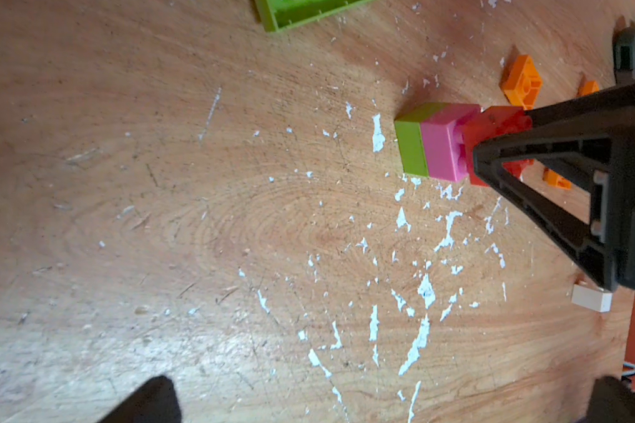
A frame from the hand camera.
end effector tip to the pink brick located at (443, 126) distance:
14.3 centimeters
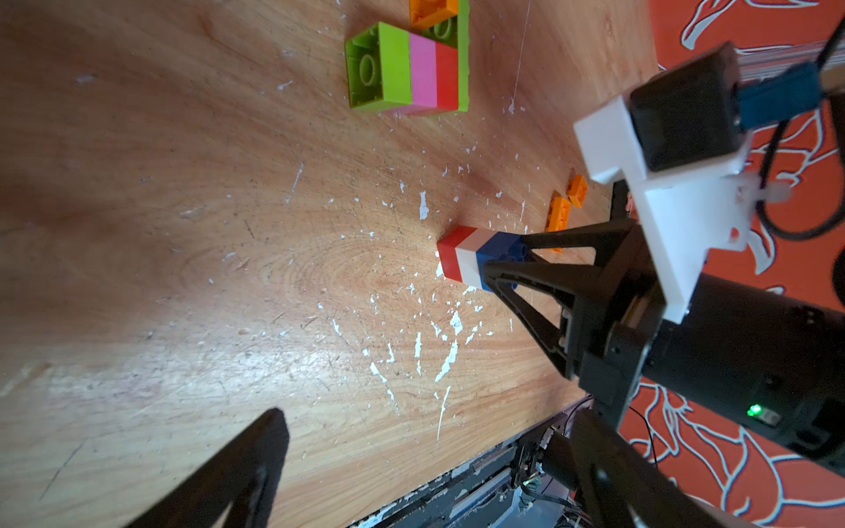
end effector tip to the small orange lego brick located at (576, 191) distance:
38.5 centimeters
